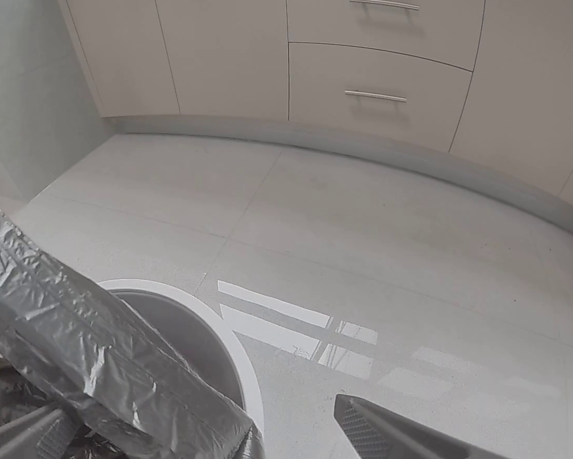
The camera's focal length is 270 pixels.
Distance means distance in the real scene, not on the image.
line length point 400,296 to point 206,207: 48.1 cm
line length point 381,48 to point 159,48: 62.6 cm
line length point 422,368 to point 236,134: 84.7 cm
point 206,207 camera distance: 66.5 cm
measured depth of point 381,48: 60.1 cm
